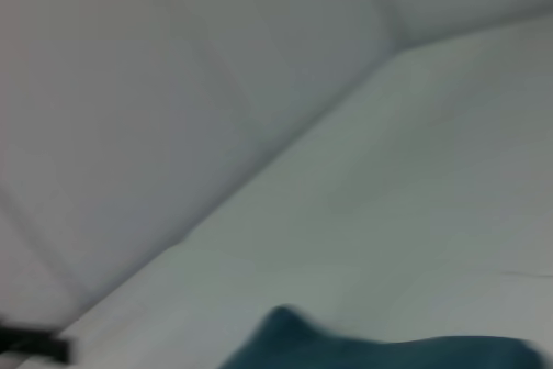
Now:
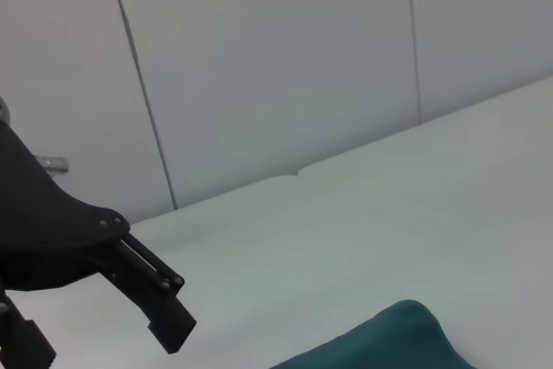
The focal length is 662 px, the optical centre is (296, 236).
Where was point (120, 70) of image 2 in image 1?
[9, 206]
